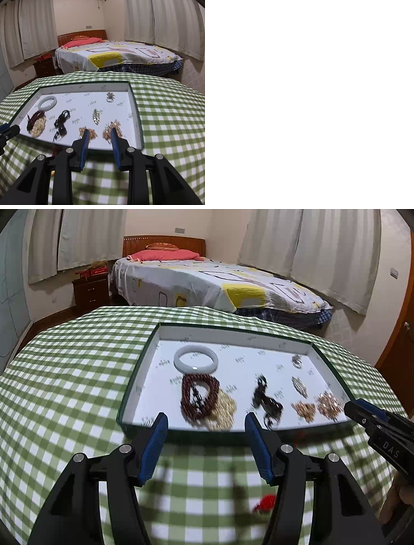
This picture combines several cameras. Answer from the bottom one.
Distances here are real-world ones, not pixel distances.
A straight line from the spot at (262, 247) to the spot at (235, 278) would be 56.7 in long.
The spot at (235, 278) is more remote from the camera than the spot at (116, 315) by 10.9 in.
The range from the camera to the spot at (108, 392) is 7.8 in.
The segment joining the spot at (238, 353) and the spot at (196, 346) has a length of 3.0 in.
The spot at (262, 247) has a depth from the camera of 56.8 in.
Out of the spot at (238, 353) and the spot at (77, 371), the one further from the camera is the spot at (238, 353).
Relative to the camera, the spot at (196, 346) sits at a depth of 11.2 in.
